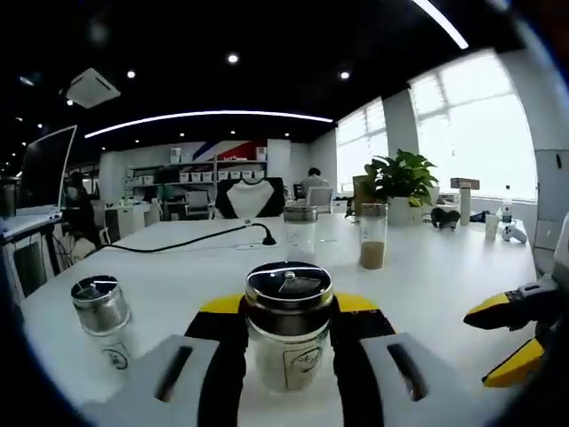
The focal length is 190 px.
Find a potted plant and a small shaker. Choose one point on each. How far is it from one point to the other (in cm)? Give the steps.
Potted plant: at (400, 181), depth ≈ 75.6 cm
Small shaker: at (300, 218), depth ≈ 27.4 cm
Offset across the image ≈ 51.8 cm
Depth offset = 75.6 - 27.4 = 48.2 cm
Straight-line distance = sqrt(offset across the image^2 + depth offset^2) = sqrt(51.8^2 + 48.2^2) = 70.8 cm
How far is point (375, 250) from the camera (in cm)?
31.8
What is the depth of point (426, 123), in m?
1.855
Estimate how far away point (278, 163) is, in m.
5.106
